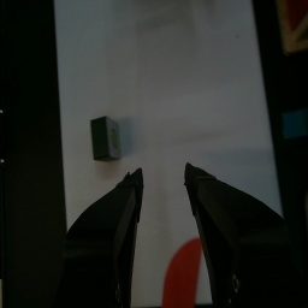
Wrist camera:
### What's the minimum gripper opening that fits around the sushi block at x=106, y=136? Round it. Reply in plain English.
The sushi block at x=106, y=136 measures 4 cm across.

